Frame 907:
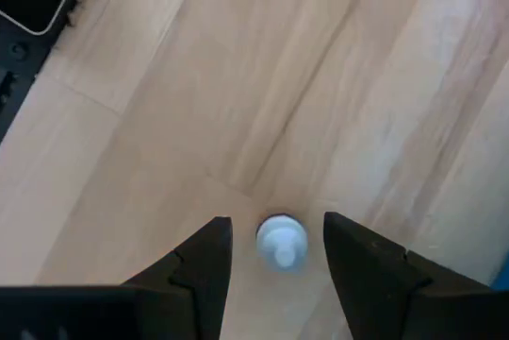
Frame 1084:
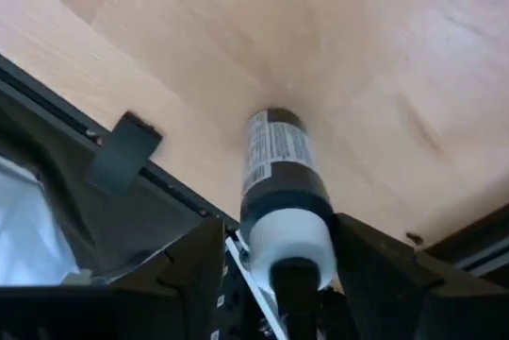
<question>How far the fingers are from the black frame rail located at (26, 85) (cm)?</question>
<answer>I'd put it at 16.6 centimeters.</answer>
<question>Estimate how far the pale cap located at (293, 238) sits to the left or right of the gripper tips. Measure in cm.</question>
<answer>Should be 0.2 centimeters right.</answer>
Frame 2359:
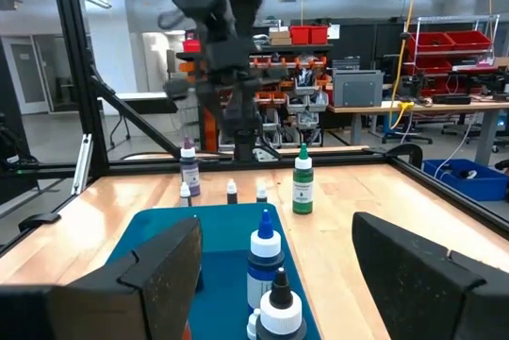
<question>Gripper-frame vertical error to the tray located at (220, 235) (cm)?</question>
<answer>17.9 centimeters down in the tool frame.</answer>
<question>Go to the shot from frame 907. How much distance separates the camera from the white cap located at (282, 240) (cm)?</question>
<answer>It's roughly 11.8 centimeters from the lens.</answer>
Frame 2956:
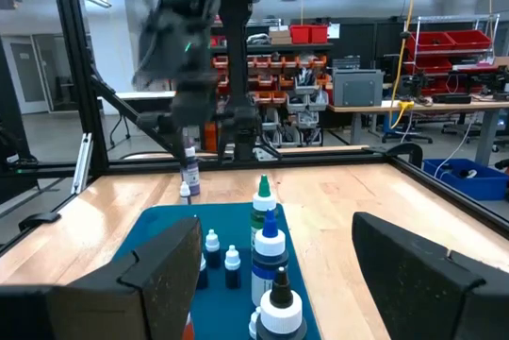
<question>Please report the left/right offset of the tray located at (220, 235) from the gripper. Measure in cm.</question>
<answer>Roughly 5.2 centimeters left.</answer>
